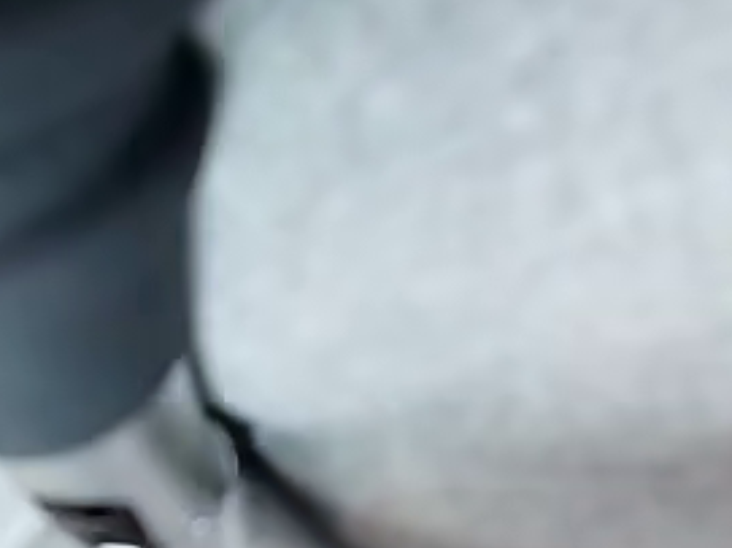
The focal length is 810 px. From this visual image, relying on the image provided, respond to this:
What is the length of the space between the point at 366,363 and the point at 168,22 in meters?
0.031

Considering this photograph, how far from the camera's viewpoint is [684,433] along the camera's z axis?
6.4 centimetres

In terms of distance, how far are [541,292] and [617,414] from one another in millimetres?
11

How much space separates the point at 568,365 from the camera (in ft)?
0.214

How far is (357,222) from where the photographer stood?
0.068 m

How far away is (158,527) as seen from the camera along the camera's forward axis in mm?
83

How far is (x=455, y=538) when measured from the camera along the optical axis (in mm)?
71

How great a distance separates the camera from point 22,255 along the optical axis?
0.058 m

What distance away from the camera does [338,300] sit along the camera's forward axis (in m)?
0.070

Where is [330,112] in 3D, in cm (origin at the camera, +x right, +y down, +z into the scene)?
(-0.3, -1.2, 6.6)

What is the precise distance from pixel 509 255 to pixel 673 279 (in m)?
0.011

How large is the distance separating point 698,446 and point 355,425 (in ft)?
0.087

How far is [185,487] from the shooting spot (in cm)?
8.2

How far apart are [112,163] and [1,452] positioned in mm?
31

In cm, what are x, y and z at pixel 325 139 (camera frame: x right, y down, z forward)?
(-0.3, -1.0, 6.7)

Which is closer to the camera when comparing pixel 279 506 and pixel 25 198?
pixel 25 198

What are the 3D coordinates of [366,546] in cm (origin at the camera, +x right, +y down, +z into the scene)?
(0.0, 2.6, 7.6)

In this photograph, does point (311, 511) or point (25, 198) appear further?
point (311, 511)

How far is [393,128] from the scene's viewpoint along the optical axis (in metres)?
0.065

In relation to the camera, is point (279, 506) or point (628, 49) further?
point (279, 506)
